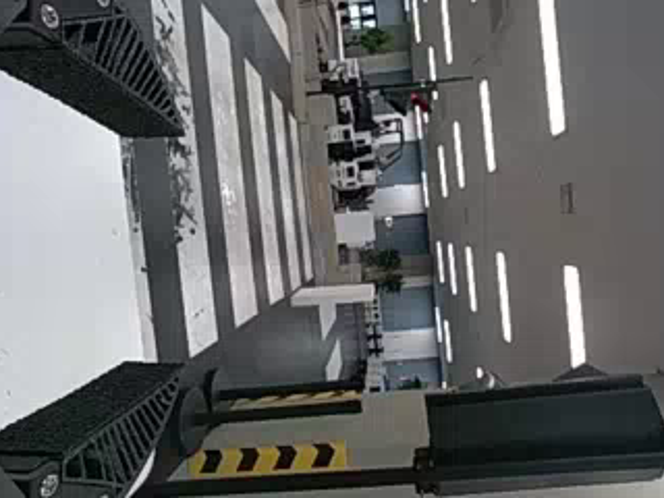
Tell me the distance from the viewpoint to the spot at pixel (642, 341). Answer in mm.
roughly 2854 millimetres
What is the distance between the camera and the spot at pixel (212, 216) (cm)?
roughly 292.4 centimetres
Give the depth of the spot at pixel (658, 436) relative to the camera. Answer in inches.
roughly 53.1 inches
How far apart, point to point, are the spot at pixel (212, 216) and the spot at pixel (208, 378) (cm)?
roughly 100.7 centimetres
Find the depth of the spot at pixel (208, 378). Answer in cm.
roughly 260.9 centimetres
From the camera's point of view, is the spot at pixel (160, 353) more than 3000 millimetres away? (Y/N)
N
